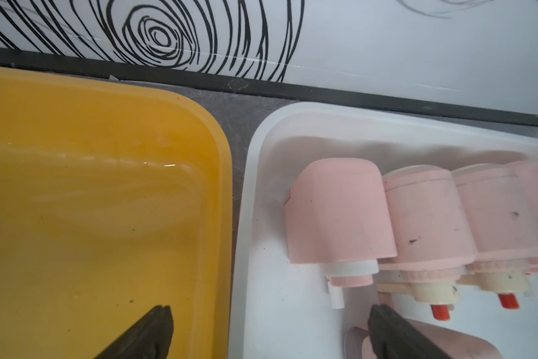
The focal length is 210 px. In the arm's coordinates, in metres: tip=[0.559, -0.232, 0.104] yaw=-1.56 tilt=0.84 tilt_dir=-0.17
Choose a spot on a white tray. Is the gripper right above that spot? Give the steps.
White tray: at (286, 332)
Where the gripper would land: (249, 296)
Gap right in the picture ≈ 0.032 m
Gap up in the picture ≈ -0.025 m
Picture right, in the arm's axes = (cos(yaw), sin(yaw)) = (cos(-1.56), sin(-1.56)) = (0.011, -1.000)
Picture up, in the arm's axes = (-sin(yaw), cos(yaw)) = (1.000, 0.011)
Move = gap right × picture right + gap up × picture up = 0.032 × (0.011, -1.000) + (-0.025) × (1.000, 0.011) = (-0.025, -0.032) m
Goal = tip + move = (0.559, -0.232) + (-0.025, -0.032) = (0.534, -0.264) m
Distance to move = √((-0.025)² + (-0.032)²) = 0.041 m
Lined up (within 0.02 m)? 0.041 ≥ 0.02, so no
